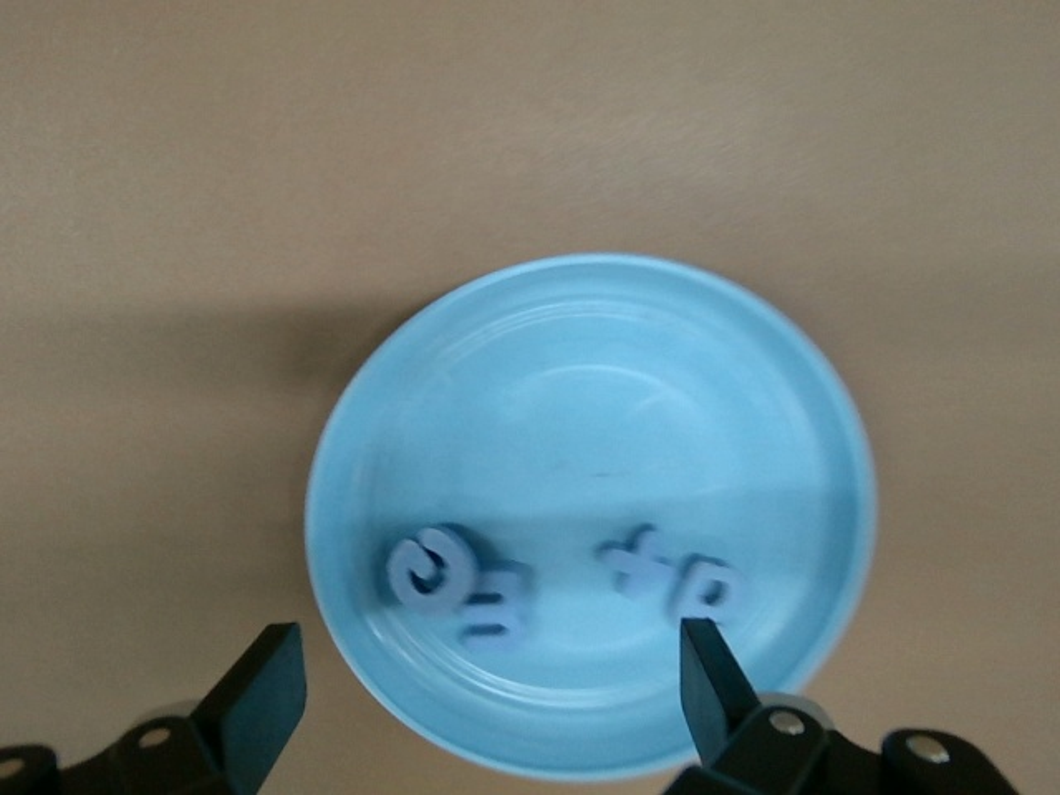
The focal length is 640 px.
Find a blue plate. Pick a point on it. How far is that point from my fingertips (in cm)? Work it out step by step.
Where the fingertips would meet: at (491, 633), depth ~ 16.4 cm
Blue plate: at (575, 401), depth ~ 23.3 cm
Ahead = object depth - fingertip depth = 23.3 - 16.4 = 6.9 cm
Right of the fingertips ~ 2.6 cm
Down from the fingertips ~ -5.9 cm
Distance = sqrt(ahead**2 + right**2 + down**2) = sqrt(6.9**2 + 2.6**2 + (-5.9)**2) = 9.4 cm
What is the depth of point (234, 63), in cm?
20.7
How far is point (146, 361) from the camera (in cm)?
22.6
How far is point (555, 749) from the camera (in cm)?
25.1
